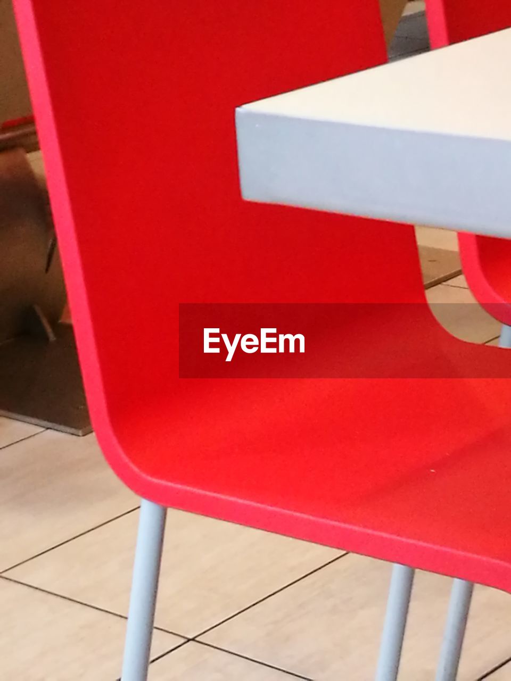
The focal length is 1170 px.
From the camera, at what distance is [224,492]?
0.73m

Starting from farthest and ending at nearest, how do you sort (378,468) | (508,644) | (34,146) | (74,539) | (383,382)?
(34,146) → (74,539) → (508,644) → (383,382) → (378,468)

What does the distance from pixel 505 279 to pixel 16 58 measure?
3.14ft

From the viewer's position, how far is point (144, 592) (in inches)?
30.9

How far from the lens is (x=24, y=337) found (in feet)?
7.41

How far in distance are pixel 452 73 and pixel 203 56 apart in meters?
0.33

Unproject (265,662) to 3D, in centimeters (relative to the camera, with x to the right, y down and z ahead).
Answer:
(1, 36, 130)

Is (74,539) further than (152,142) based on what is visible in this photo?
Yes

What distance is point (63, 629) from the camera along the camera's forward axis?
137 cm

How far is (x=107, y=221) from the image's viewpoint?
0.77 meters

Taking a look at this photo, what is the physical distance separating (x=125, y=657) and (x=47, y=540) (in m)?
0.82

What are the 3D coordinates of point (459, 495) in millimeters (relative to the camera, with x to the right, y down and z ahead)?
(124, 94, 712)

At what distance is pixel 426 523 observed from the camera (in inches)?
26.4

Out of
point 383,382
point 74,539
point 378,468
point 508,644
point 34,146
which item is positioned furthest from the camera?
point 34,146

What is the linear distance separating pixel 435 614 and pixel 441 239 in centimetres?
159

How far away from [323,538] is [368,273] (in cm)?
37

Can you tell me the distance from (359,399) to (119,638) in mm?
612

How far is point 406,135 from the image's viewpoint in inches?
17.8

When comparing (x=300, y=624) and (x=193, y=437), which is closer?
(x=193, y=437)

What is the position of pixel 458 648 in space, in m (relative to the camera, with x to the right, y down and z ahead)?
(0.19, 0.29, 1.11)

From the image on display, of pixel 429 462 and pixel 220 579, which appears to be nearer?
pixel 429 462

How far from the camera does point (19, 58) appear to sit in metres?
1.77

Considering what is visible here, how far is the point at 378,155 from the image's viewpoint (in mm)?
462
